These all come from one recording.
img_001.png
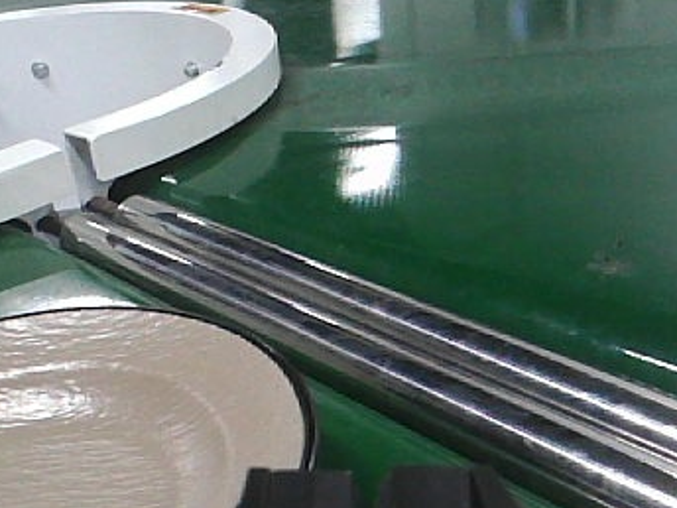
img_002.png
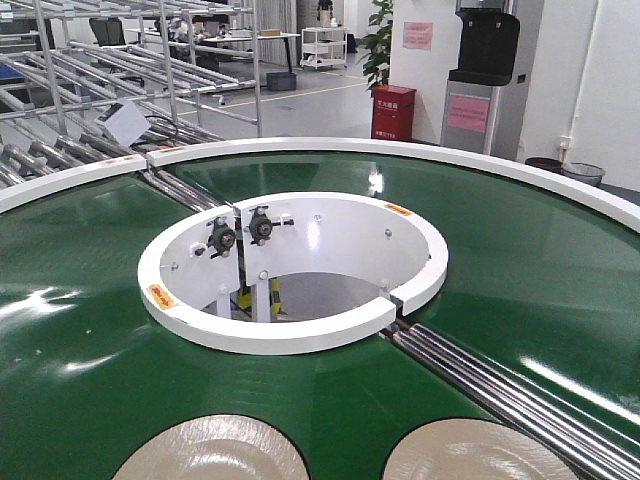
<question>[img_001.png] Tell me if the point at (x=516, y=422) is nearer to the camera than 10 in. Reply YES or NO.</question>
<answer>NO</answer>
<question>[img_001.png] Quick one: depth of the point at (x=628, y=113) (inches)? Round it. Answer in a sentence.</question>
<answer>The point at (x=628, y=113) lies at roughly 27 in from the camera.</answer>
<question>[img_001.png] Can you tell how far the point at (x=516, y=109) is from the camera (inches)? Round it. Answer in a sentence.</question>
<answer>The distance from the camera to the point at (x=516, y=109) comes out to 28 in.</answer>
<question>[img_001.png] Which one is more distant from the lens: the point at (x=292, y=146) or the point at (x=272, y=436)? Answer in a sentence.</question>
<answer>Of the point at (x=292, y=146) and the point at (x=272, y=436), the more remote from the camera is the point at (x=292, y=146).</answer>
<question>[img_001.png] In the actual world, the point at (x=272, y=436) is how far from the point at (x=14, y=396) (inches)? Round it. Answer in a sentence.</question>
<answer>The Euclidean distance from the point at (x=272, y=436) to the point at (x=14, y=396) measures 5 in.</answer>
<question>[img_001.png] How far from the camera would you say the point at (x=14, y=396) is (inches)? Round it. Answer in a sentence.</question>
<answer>The point at (x=14, y=396) is at a depth of 16 in.</answer>
